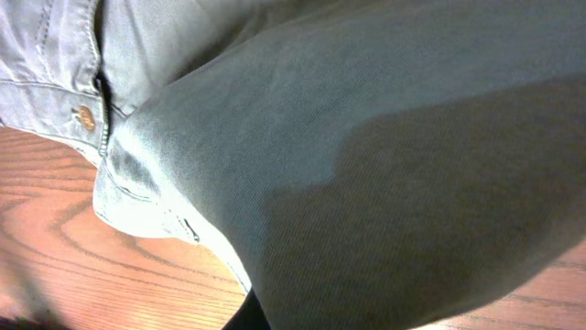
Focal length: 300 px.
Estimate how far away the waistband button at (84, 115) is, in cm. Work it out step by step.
True size ≈ 1.7 cm
Edges: (80, 106), (92, 130)
Size in pixels = √((92 − 80)² + (130 − 106)²) = 27 px
Distance from the camera = focal length × true size ÷ size in pixels = 300 × 1.7 ÷ 27 = 18.9 cm
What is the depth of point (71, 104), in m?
0.20
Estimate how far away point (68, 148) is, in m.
0.23
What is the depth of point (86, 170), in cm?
22.8
